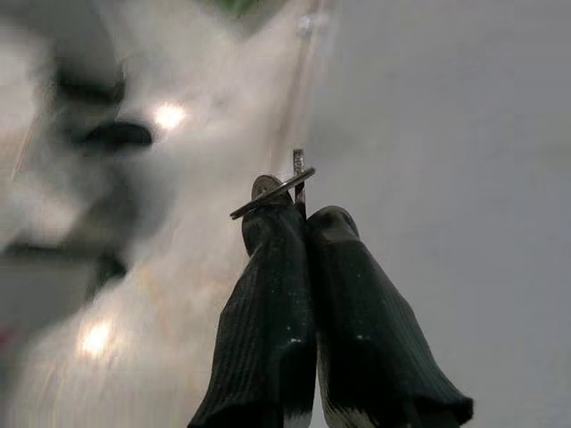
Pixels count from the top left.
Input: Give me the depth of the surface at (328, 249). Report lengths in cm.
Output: Around 7.2 centimeters.
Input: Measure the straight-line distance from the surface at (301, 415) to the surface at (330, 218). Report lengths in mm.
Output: 43 millimeters
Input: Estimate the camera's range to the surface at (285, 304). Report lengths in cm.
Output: I'd estimate 6.0 centimeters.
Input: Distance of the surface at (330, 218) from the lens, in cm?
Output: Its depth is about 8.8 centimeters.
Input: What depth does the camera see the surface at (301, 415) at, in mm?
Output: Maybe 63 millimeters.
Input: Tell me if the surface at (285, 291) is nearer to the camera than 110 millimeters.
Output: Yes.
